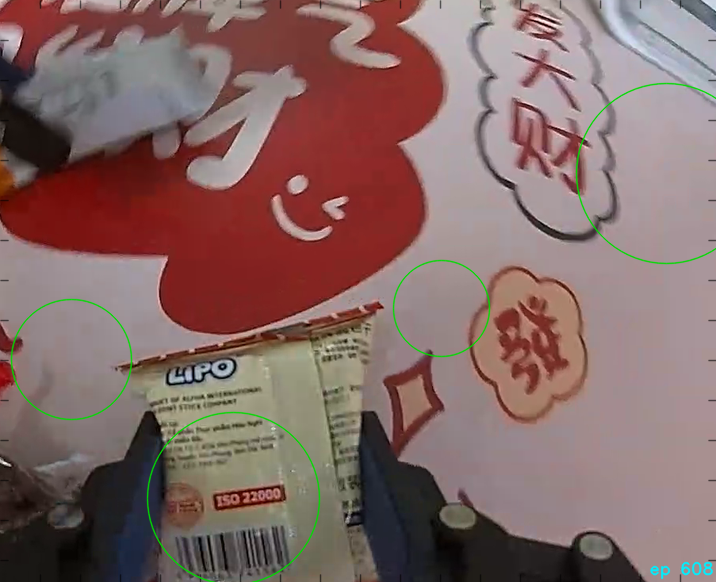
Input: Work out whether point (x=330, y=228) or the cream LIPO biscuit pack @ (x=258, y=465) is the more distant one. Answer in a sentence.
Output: Of point (x=330, y=228) and the cream LIPO biscuit pack @ (x=258, y=465), the more distant from the viewpoint is point (x=330, y=228).
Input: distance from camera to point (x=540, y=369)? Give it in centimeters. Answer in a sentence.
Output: From where the picture was taken, point (x=540, y=369) is about 16.1 cm away.
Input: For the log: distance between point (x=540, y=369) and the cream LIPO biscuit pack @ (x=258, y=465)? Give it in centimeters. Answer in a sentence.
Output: From point (x=540, y=369) to the cream LIPO biscuit pack @ (x=258, y=465) it is 10.5 cm.
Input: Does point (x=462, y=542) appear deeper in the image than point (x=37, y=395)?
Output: No
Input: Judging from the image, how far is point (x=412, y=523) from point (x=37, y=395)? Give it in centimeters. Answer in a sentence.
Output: distance from point (x=412, y=523) to point (x=37, y=395) is roughly 11.8 cm
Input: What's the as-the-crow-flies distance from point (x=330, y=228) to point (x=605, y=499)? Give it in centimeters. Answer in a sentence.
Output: Point (x=330, y=228) and point (x=605, y=499) sit about 13.9 cm from each other.
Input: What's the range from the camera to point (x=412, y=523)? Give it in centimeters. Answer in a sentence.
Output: Point (x=412, y=523) is at a depth of 8.0 cm.
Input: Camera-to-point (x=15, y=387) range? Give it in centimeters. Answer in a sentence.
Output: The camera is separated from point (x=15, y=387) by 12.3 cm.
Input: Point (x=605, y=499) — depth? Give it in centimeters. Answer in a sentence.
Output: The camera sees point (x=605, y=499) at a depth of 14.6 cm.
